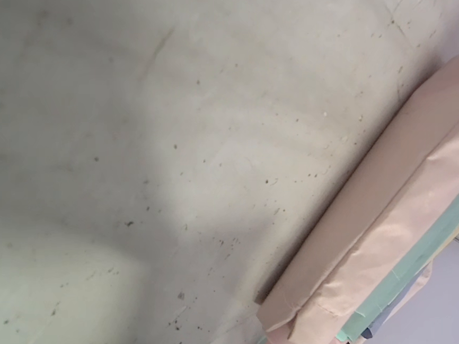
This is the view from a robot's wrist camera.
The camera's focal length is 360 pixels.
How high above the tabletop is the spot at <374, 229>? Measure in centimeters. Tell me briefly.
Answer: It's 2.9 centimeters up.
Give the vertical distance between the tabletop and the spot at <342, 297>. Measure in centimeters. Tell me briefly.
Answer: It's 3.5 centimeters up.
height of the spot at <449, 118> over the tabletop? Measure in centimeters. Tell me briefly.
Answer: Its height is 2.5 centimeters.
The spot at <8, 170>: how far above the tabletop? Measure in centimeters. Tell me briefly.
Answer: Its height is 0.0 centimeters.
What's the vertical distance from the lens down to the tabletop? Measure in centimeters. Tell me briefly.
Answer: The camera is at 6.3 centimeters.
